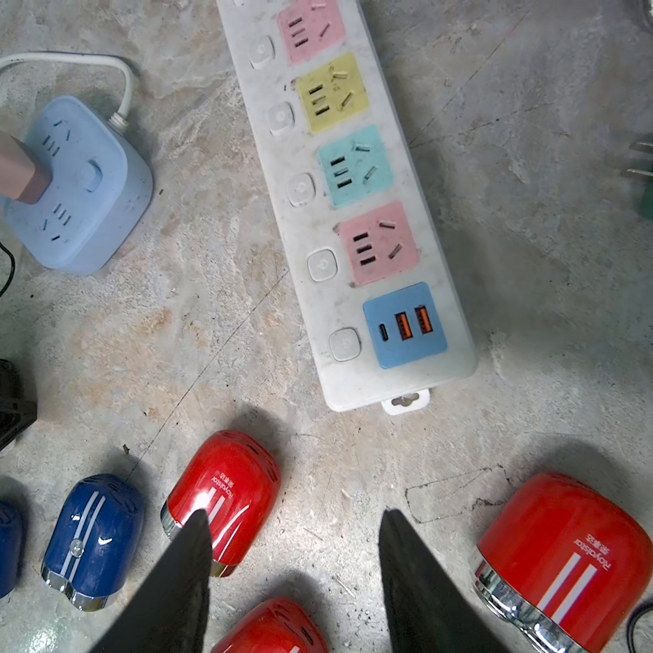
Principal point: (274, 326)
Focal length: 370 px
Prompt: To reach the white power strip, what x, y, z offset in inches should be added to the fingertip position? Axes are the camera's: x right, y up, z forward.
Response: (1.7, 1.0, 3.6)

